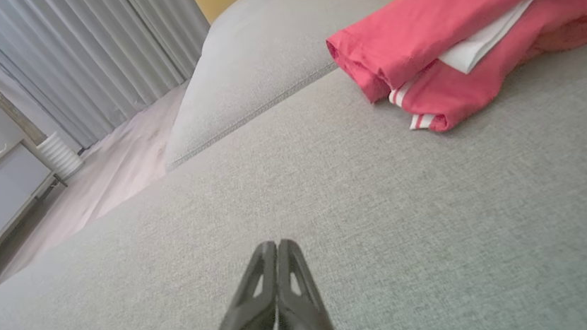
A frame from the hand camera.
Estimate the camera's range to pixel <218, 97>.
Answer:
approx. 70.7 centimetres
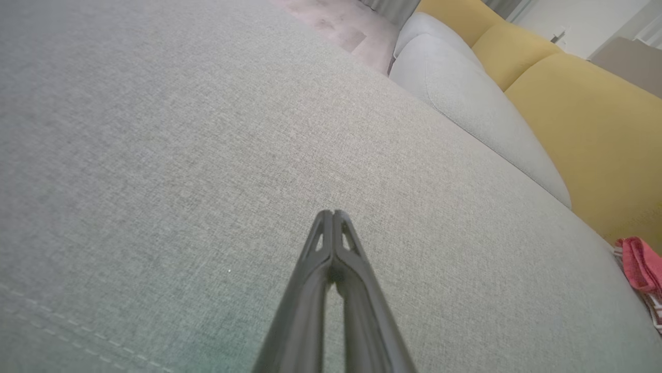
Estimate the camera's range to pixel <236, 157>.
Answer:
approx. 16.2 centimetres
